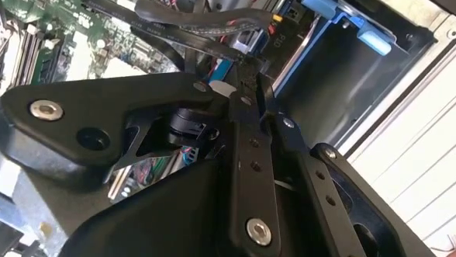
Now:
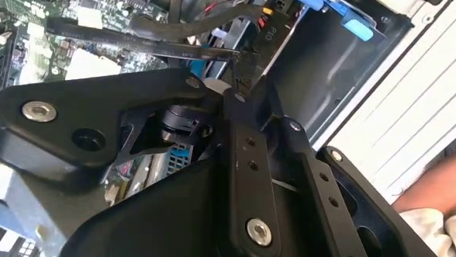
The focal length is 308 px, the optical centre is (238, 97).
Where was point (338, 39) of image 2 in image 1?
[361, 59]
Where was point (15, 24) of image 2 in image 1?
[64, 32]
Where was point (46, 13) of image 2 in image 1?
[90, 24]
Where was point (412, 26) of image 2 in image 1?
[436, 40]
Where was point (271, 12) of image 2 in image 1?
[280, 19]
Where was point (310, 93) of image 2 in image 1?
[329, 113]
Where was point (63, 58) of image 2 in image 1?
[101, 66]
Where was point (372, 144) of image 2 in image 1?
[409, 183]
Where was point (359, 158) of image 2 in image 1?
[393, 198]
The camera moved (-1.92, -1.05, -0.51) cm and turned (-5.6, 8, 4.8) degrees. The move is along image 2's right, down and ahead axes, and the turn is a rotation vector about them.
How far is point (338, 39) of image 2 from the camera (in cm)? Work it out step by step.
Match in image 1: (361, 59)
Lens distortion: small
With the camera's turn undone = (361, 59) rotated by (5.6, -8, -4.8) degrees = (311, 22)
Shift in x = 311 - 338 = -27 px
Pixels from centre = 311 - 238 = 73 px
Depth = (focal length * move right - pixels from centre * move ahead) / shift = (308 * (-1.92) - 73 * (-0.51)) / (-27) = (-591.36 - (-37.23)) / (-27) = -554.13 / (-27) = 20.5 cm
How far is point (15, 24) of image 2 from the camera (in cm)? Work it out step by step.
Match in image 1: (64, 32)
Lens distortion: small
With the camera's turn undone = (64, 32) rotated by (5.6, -8, -4.8) degrees = (-11, 10)
Shift in x = -11 - 15 = -26 px
Pixels from centre = -11 - 238 = -249 px
Depth = (focal length * move right - pixels from centre * move ahead) / shift = (308 * (-1.92) - (-249) * (-0.51)) / (-26) = (-591.36 - 126.99) / (-26) = -718.35 / (-26) = 27.6 cm
